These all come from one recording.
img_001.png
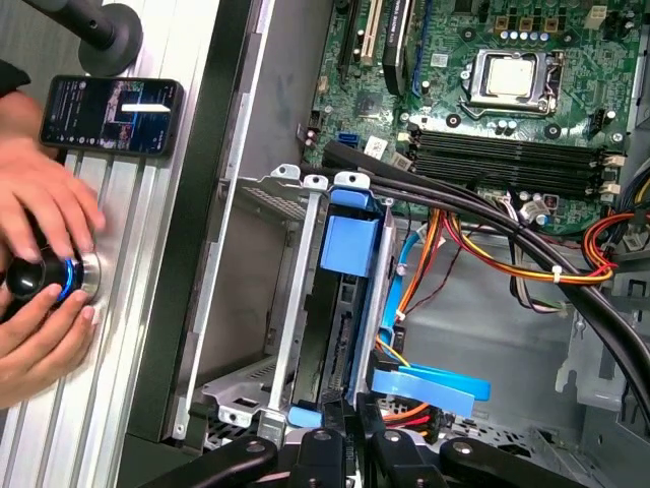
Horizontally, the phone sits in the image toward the left.
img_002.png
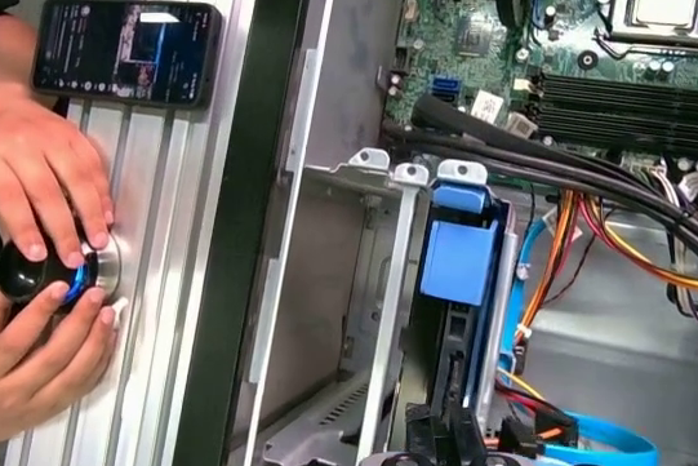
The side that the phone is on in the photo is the left.
